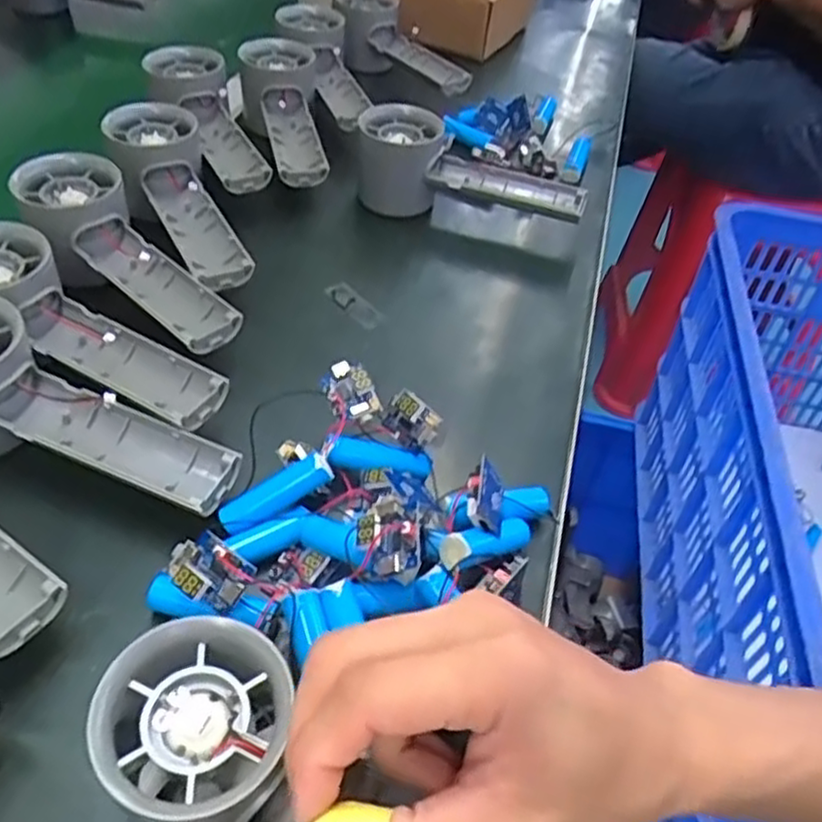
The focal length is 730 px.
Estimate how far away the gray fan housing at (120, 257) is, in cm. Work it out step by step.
Endpoints: (35, 157), (202, 354)
True size ~ 14.0 cm
Size in the image = sqrt((202 - 35)**2 + (354 - 157)**2) = 258 px
Depth = focal length * true size / size in the image = 730 * 14.0 / 258 = 39.6 cm
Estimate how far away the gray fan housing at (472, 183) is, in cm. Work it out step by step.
Endpoints: (358, 146), (585, 207)
True size ~ 16.3 cm
Size in the image = sqrt((585 - 358)**2 + (207 - 146)**2) = 235 px
Depth = focal length * true size / size in the image = 730 * 16.3 / 235 = 50.6 cm
